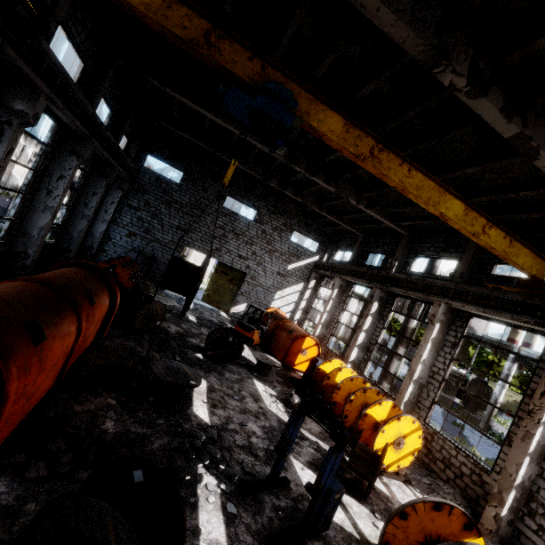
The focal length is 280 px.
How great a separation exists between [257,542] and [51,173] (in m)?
14.1

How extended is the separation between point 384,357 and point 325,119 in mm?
49849

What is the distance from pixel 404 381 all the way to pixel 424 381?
34.8 inches

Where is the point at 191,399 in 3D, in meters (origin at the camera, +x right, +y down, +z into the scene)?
(-2.47, 3.87, 8.65)

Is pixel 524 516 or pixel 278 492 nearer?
pixel 278 492

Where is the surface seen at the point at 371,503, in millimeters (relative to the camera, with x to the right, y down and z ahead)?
(2630, 6169, 7633)

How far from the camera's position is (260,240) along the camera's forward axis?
24.0 m

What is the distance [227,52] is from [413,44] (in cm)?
396

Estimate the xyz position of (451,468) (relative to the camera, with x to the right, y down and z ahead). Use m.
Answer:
(6.71, 7.38, 10.77)

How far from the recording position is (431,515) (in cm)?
532

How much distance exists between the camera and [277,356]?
17.1 m

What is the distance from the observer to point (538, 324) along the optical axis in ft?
30.7

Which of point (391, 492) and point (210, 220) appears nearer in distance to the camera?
point (391, 492)

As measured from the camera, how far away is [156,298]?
51.5ft

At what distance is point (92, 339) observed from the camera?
9.00 metres

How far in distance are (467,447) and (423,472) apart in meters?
10.2

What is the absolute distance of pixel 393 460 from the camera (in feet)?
30.7

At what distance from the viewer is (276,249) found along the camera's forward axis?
24515mm

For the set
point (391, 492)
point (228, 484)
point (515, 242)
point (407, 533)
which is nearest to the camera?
point (407, 533)

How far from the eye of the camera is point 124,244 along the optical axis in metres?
21.0

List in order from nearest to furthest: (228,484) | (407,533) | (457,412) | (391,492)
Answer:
1. (407,533)
2. (228,484)
3. (391,492)
4. (457,412)

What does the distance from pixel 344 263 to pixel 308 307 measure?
5.18m
